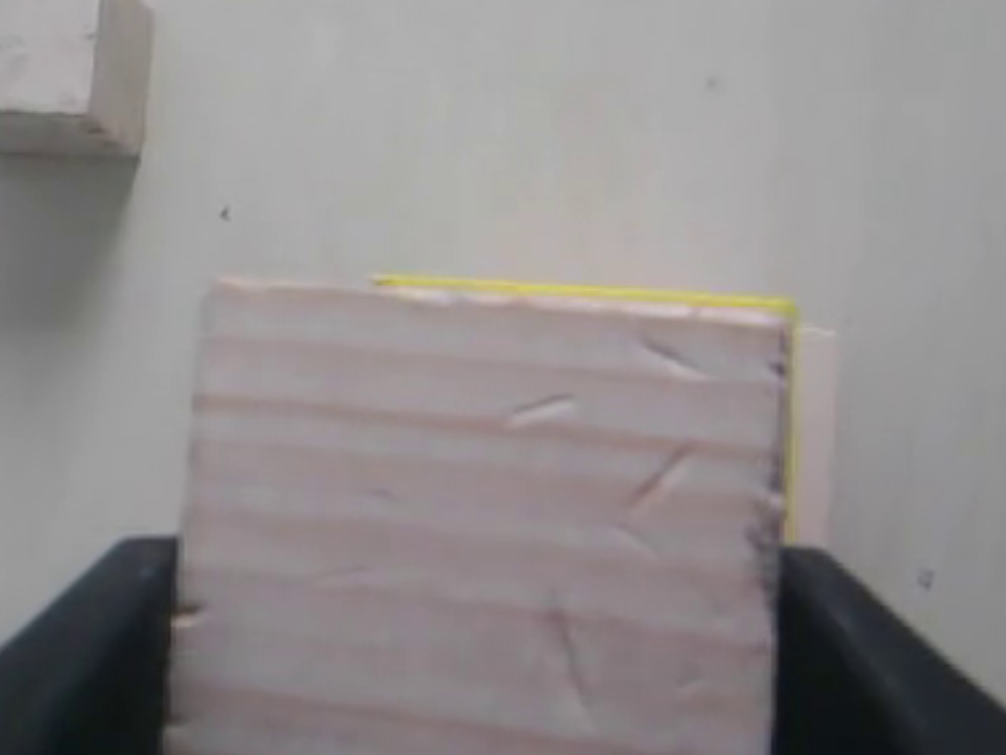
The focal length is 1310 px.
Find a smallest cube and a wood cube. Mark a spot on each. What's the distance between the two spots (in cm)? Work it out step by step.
Smallest cube: at (44, 36), depth ≈ 30.3 cm
Wood cube: at (478, 636), depth ≈ 9.9 cm
Difference in the image plane ≈ 13.0 cm
Depth difference = 30.3 - 9.9 = 20.4 cm
Total distance = √(difference in the image plane² + depth difference²) = √(13.0² + 20.4²) = 24.2 cm
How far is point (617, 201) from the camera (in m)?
0.327
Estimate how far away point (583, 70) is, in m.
0.333
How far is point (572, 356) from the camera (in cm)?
10.3
